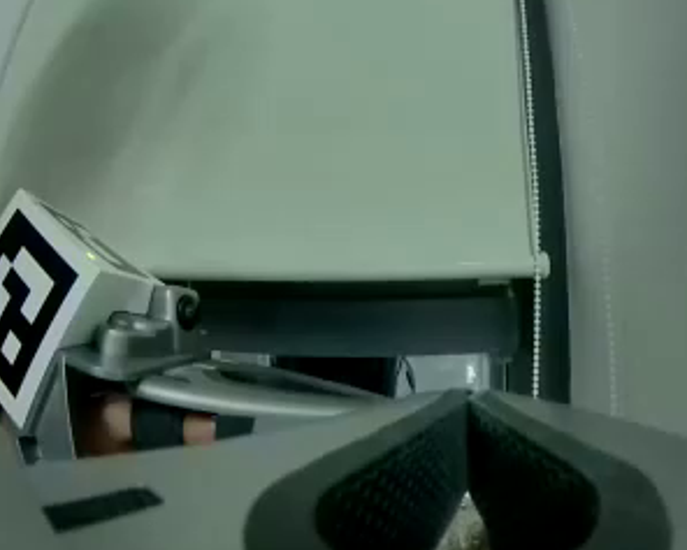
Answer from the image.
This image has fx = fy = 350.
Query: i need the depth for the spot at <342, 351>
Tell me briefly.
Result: 15.2 inches or so.
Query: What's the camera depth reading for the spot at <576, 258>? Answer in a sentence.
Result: The camera is 10.2 inches from the spot at <576, 258>.
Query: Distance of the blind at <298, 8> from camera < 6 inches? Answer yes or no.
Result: no
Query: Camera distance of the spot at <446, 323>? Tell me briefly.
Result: Close to 14.1 inches.
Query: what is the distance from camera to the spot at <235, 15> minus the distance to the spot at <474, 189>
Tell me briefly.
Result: 3.0 inches farther.
